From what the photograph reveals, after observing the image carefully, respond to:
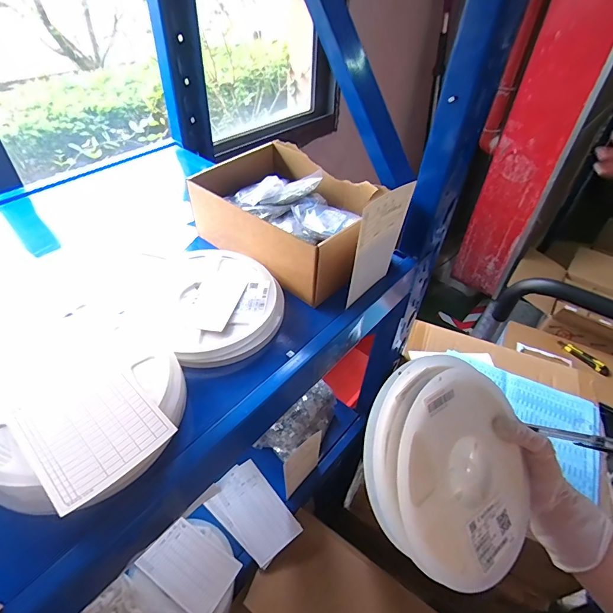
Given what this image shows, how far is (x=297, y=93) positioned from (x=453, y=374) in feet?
4.584

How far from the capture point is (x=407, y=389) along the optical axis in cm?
33.6

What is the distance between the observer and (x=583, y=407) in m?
0.756

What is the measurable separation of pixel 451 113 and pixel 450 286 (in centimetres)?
205.0

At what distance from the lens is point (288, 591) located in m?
0.656

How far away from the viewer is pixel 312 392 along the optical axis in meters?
0.842

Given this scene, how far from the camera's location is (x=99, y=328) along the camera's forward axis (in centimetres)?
41.3

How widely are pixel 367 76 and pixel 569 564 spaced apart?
24.13 inches

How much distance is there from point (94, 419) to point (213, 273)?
0.231m

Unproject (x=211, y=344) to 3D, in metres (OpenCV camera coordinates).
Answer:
(-0.103, 0.041, 0.423)

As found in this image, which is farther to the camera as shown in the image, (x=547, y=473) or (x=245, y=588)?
(x=245, y=588)

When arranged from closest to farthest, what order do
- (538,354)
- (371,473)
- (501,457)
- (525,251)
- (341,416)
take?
(371,473), (501,457), (341,416), (538,354), (525,251)

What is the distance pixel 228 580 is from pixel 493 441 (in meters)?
0.529

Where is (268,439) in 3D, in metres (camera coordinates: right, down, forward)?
(-0.079, 0.280, 0.818)

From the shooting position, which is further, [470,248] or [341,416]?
[470,248]

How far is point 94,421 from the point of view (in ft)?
1.089

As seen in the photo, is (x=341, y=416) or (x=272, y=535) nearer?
(x=272, y=535)

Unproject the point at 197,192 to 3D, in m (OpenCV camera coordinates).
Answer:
(-0.148, -0.156, 0.532)

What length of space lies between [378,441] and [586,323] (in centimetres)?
161.6

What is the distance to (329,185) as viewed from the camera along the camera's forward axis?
0.611 meters

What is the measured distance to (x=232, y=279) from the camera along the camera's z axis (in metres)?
0.500

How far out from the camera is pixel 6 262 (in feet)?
2.966

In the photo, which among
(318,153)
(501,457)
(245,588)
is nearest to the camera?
(501,457)
